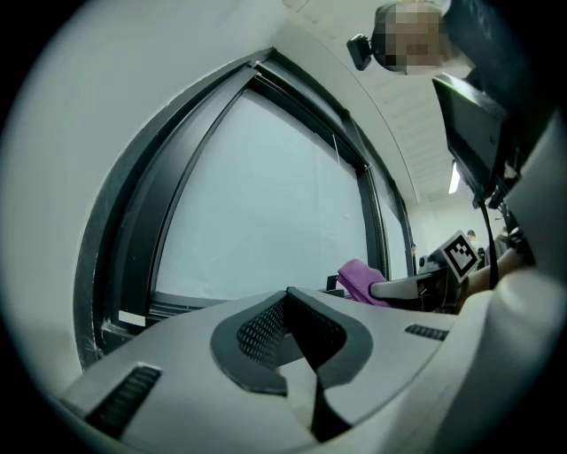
> Need depth of pixel column 247, row 201 from the camera. In mm, please. A rough figure will do. Don't use digits.
Two hundred seventy-one millimetres.
> Is pixel column 334, row 187 out past 200 millimetres from the camera?
Yes.
> How far away from the viewer does pixel column 266, row 312 sit? In mm, please. A rough figure will do. Don't use digits.
Seventy-six millimetres.
> I want to know how far pixel column 247, row 201 is from pixel column 321, row 157. In mm, please. A rough figure will do. Don't use digits.
Three hundred eighty-three millimetres.
